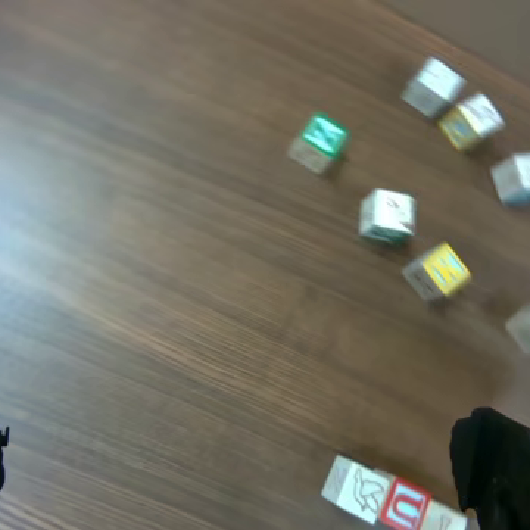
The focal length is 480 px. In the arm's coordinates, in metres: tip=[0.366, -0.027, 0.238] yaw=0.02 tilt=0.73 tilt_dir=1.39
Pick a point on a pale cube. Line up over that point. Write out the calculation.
Pale cube: at (435, 87)
Going straight down, the gripper lands at: (170, 404)
Offset right in the image ≈ 0.209 m
Offset up in the image ≈ 0.259 m
Image right, in the arm's axes = (cos(yaw), sin(yaw)) = (cos(0.02), sin(0.02)) = (1.000, 0.020)
Image up, in the arm's axes = (-sin(yaw), cos(yaw)) = (-0.020, 1.000)
Move = offset right × image right + offset up × image up = 0.209 × (1.000, 0.020) + 0.259 × (-0.020, 1.000) = (0.204, 0.263) m
New position = tip + move = (0.366, -0.027) + (0.204, 0.263) = (0.570, 0.236) m
Length of the move = √(0.204² + 0.263²) = 0.333 m
Lined up before moving (within 0.02 m)? 0.333 ≥ 0.02, so no
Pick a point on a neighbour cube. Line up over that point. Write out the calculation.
Neighbour cube: at (317, 146)
Going straight down, the gripper lands at: (170, 404)
Offset right in the image ≈ 0.103 m
Offset up in the image ≈ 0.193 m
Image right, in the arm's axes = (cos(yaw), sin(yaw)) = (cos(0.02), sin(0.02)) = (1.000, 0.020)
Image up, in the arm's axes = (-sin(yaw), cos(yaw)) = (-0.020, 1.000)
Move = offset right × image right + offset up × image up = 0.103 × (1.000, 0.020) + 0.193 × (-0.020, 1.000) = (0.099, 0.195) m
New position = tip + move = (0.366, -0.027) + (0.099, 0.195) = (0.465, 0.168) m
Length of the move = √(0.099² + 0.195²) = 0.219 m
Lined up before moving (within 0.02 m)? 0.219 ≥ 0.02, so no
